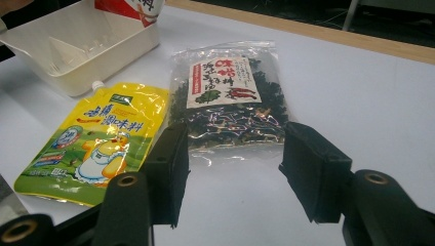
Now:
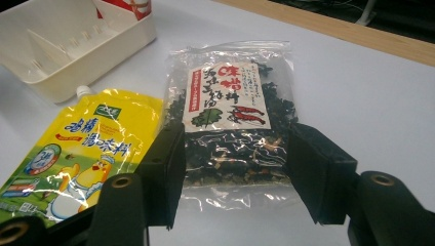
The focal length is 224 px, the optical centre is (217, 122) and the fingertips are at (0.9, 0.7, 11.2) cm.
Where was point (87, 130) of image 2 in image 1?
[104, 114]
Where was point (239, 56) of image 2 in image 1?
[232, 53]
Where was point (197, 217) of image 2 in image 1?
[203, 172]
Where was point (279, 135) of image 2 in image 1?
[268, 106]
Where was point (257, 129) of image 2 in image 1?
[250, 102]
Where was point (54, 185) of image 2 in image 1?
[79, 154]
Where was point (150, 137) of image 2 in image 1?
[159, 117]
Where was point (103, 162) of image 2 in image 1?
[120, 137]
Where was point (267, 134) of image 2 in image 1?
[258, 106]
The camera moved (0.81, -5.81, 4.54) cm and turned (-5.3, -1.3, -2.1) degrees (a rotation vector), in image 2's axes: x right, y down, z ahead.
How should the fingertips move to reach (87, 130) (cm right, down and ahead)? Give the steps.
Same point in image 1: (104, 114)
Lens distortion: small
Corrected for the turn = (104, 114) rotated by (5.3, 1.3, 2.1) degrees = (110, 89)
Parallax in y = 89 - 130 = -41 px
Pixels from centre = 89 - 122 = -33 px
Depth = (focal length * move down - pixels from centre * move ahead) / parallax = (224 * (-5.81) - (-33) * 4.54) / (-41) = (-1301.44 - (-149.82)) / (-41) = -1151.62 / (-41) = 28.1 cm
Right of the camera = (x - centre x) * depth / focal length = (87 - 217) * 28.1 / 224 = -16.3 cm
Down from the camera = (y - centre y) * depth / focal length = (130 - 122) * 28.1 / 224 = 1.0 cm
From the fingertips = (right, down, depth) - fingertips = (-16.3, 1.0, 28.1) - (0.9, 0.7, 11.2) = (-17.2, 0.3, 16.9) cm
Between the fingers? no
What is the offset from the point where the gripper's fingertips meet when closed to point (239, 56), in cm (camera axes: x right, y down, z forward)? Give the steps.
Same point in image 1: (232, 53)
Lens distortion: small
Corrected for the turn = (232, 53) rotated by (5.3, 1.3, 2.1) degrees = (241, 30)
Parallax in y = 30 - 56 = -26 px
Pixels from centre = 30 - 122 = -92 px
Depth = (focal length * move down - pixels from centre * move ahead) / parallax = (224 * (-5.81) - (-92) * 4.54) / (-26) = (-1301.44 - (-417.68)) / (-26) = -883.76 / (-26) = 34.0 cm
Right of the camera = (x - centre x) * depth / focal length = (239 - 217) * 34.0 / 224 = 3.3 cm
Down from the camera = (y - centre y) * depth / focal length = (56 - 122) * 34.0 / 224 = -10.0 cm
From the fingertips = (right, down, depth) - fingertips = (3.3, -10.0, 34.0) - (0.9, 0.7, 11.2) = (2.4, -10.7, 22.8) cm
Between the fingers? no
